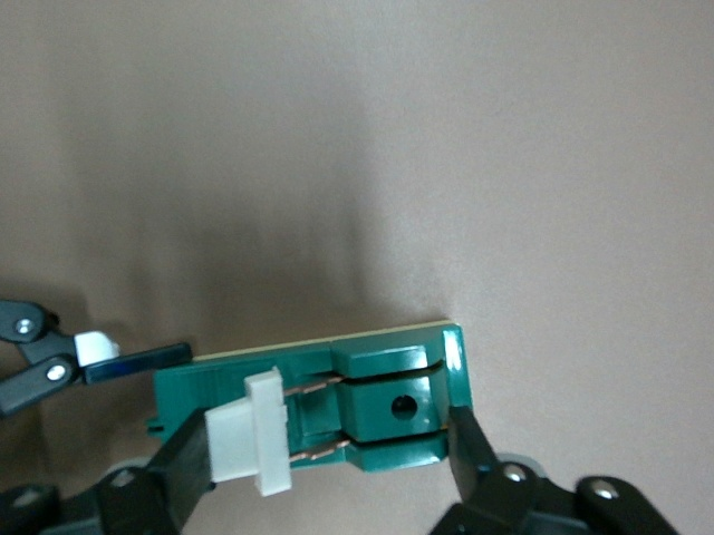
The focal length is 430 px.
pre-approach TCP alignment for the load switch at x=389, y=408 ... right by 0.8 inches; up by 0.6 inches
Euclidean distance to the white block at x=250, y=428 from fingertips ... 1.4 inches
